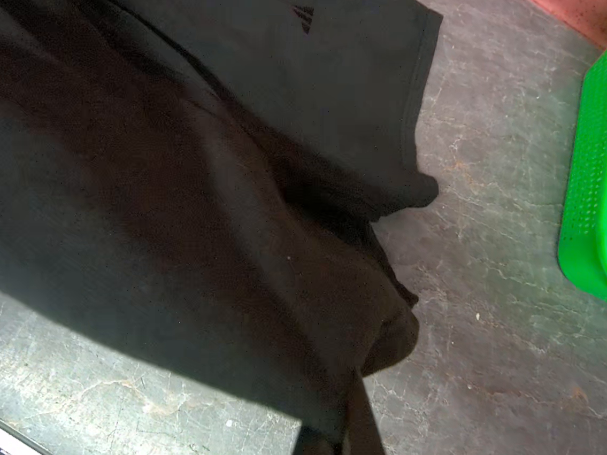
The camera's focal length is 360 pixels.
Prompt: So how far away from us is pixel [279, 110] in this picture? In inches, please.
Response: 14 inches

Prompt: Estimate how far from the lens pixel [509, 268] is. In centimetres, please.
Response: 40 centimetres

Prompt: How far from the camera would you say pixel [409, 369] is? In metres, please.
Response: 0.36 metres

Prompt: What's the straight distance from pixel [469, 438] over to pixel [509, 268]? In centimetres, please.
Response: 17 centimetres

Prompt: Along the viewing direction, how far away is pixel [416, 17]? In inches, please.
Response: 17 inches

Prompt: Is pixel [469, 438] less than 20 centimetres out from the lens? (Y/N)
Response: N

